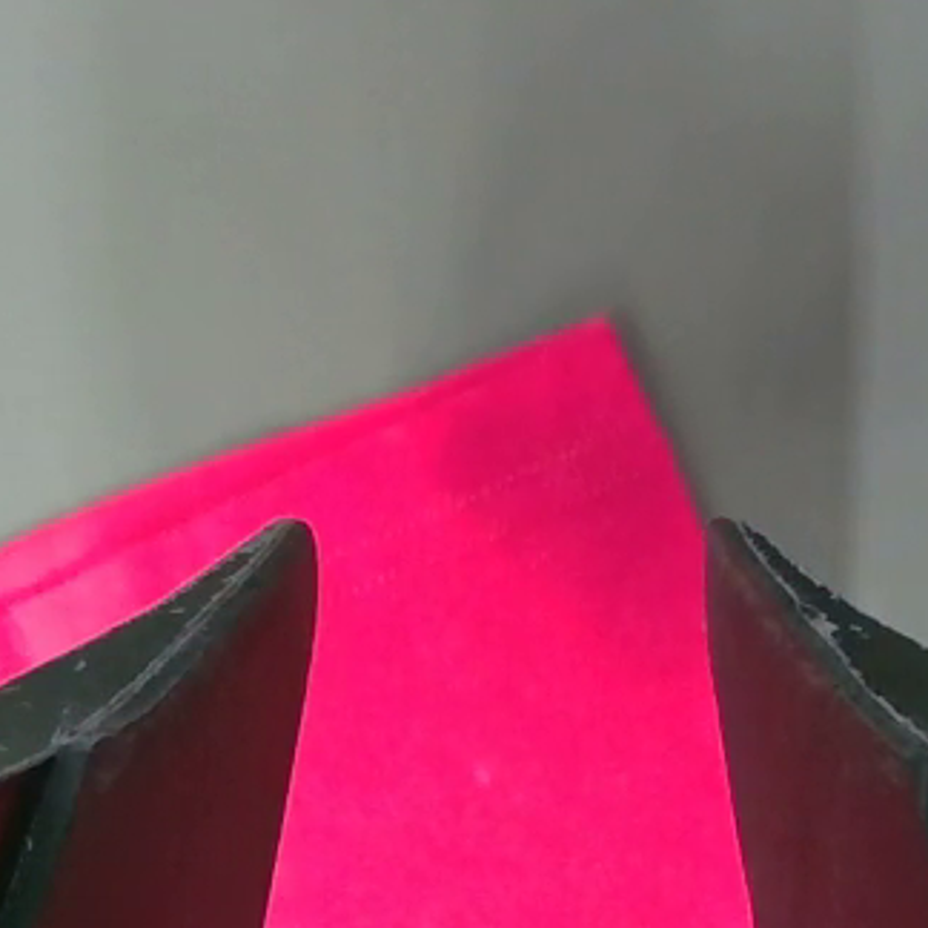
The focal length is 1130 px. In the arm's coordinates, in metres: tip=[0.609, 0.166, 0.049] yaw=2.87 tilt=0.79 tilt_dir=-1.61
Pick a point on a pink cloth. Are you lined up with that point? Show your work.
Pink cloth: at (514, 889)
Going straight down, the gripper lands at: (547, 503)
Error right in the image ≈ -0.006 m
Error up in the image ≈ -0.067 m
Image right, in the arm's axes = (cos(yaw), sin(yaw)) = (cos(2.87), sin(2.87)) = (-0.963, 0.268)
Image up, in the arm's axes = (-sin(yaw), cos(yaw)) = (-0.268, -0.963)
Move = error right · image right + error up · image up = -0.006 · (-0.963, 0.268) + (-0.067) · (-0.268, -0.963) = (0.024, 0.063) m
Goal = tip + move = (0.609, 0.166) + (0.024, 0.063) = (0.633, 0.229) m
Distance to move = √(0.024² + 0.063²) = 0.067 m
Lined up (within 0.02 m)? 0.067 ≥ 0.02, so no
